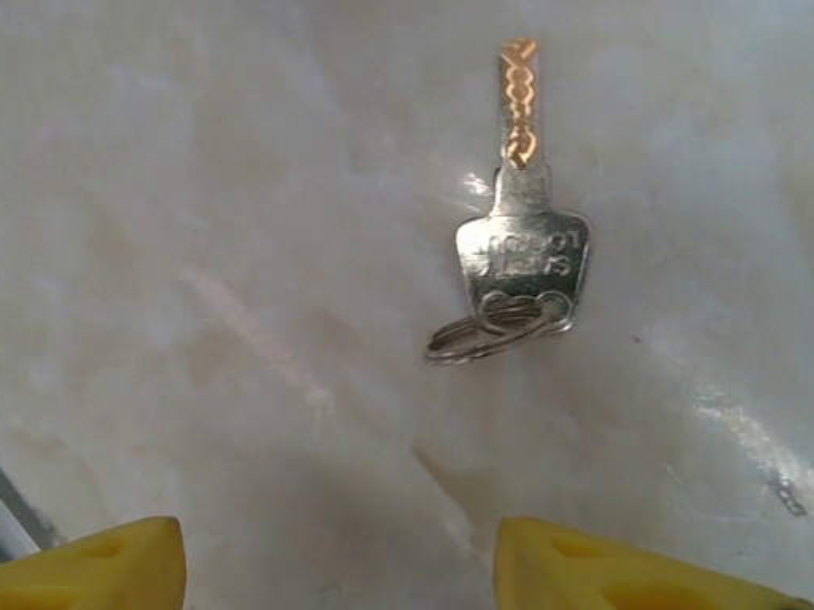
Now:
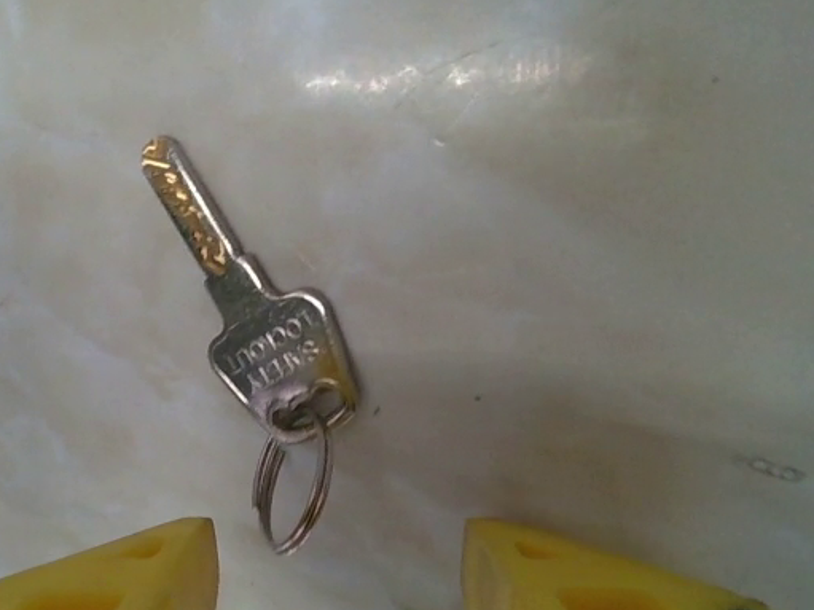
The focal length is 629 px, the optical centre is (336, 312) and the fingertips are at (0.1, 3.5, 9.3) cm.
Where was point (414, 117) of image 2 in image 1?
[775, 135]
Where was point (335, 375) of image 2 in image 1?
[570, 293]
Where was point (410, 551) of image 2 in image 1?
[468, 418]
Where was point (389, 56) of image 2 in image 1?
[798, 90]
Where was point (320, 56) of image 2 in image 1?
[751, 48]
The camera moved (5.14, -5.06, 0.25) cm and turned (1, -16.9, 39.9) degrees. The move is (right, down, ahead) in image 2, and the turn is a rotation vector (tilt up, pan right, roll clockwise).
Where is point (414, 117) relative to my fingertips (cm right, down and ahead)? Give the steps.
In image 1: (775, 135)
Lens distortion: small
With the camera's turn undone = (775, 135) rotated by (-1, 16.9, -39.9) degrees = (806, -265)
Parallax in x = 806 − 414 = 392 px
Pixels from centre = 806 − 336 = 470 px
Depth = (focal length × move right − pixels from centre × move ahead) ÷ parallax = (629 × 5.14 − 470 × 0.25) ÷ 392 = (3233.06 − 117.5) ÷ 392 = 3115.56 ÷ 392 = 7.9 cm
Right of the camera = (x − centre x) × depth ÷ focal length = (414 − 336) × 7.9 ÷ 629 = 1.0 cm
Down from the camera = (y − centre y) × depth ÷ focal length = (117 − 312) × 7.9 ÷ 629 = -2.4 cm
From the fingertips = (right, down, depth) − fingertips = (1.0, -2.4, 7.9) − (0.1, 3.5, 9.3) = (0.9, -5.9, -1.4) cm
Between the fingers? no
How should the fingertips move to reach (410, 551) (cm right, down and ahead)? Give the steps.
In image 1: (468, 418)
Lens distortion: small
With the camera's turn undone = (468, 418) rotated by (-1, 16.9, -39.9) degrees = (715, 251)
Parallax in x = 715 − 410 = 305 px
Pixels from centre = 715 − 336 = 379 px
Depth = (focal length × move right − pixels from centre × move ahead) ÷ parallax = (629 × 5.14 − 379 × 0.25) ÷ 305 = (3233.06 − 94.75) ÷ 305 = 3138.31 ÷ 305 = 10.3 cm
Right of the camera = (x − centre x) × depth ÷ focal length = (410 − 336) × 10.3 ÷ 629 = 1.2 cm
Down from the camera = (y − centre y) × depth ÷ focal length = (551 − 312) × 10.3 ÷ 629 = 3.9 cm
From the fingertips = (right, down, depth) − fingertips = (1.2, 3.9, 10.3) − (0.1, 3.5, 9.3) = (1.1, 0.4, 1.0) cm
Between the fingers? maybe
